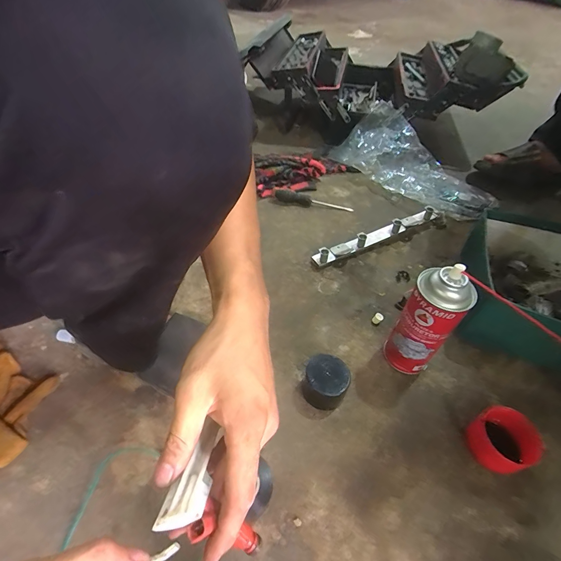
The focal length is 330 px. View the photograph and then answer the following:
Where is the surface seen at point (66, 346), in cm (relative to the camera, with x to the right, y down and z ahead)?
(-31.7, 9.7, 48.8)

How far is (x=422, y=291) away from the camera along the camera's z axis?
15.23 inches

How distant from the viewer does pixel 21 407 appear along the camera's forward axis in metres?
0.420

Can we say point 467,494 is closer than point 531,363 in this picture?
Yes

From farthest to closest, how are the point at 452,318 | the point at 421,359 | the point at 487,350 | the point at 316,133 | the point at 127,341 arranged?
the point at 316,133, the point at 487,350, the point at 421,359, the point at 452,318, the point at 127,341

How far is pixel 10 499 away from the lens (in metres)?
0.362

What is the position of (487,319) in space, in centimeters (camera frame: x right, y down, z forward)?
(30.6, 5.8, 48.6)

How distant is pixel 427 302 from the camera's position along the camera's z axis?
1.257ft

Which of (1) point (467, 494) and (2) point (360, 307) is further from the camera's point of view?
(2) point (360, 307)

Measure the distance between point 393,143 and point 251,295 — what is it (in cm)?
76.0

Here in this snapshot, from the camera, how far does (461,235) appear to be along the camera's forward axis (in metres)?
0.709

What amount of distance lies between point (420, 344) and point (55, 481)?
46.7cm

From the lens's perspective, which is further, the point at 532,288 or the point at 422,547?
the point at 532,288

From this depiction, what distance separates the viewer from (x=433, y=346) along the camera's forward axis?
1.403 ft

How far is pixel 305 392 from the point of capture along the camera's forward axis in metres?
0.462

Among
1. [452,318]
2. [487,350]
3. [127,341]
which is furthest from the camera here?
[487,350]

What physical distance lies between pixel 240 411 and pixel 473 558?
0.330 meters

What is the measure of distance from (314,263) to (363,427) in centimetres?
30.7

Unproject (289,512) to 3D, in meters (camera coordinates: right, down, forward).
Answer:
(0.010, 0.258, 0.367)

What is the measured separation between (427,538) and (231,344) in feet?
1.056

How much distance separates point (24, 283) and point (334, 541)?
38.2cm

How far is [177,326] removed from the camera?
45.2 centimetres

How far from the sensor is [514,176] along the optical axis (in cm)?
80.4
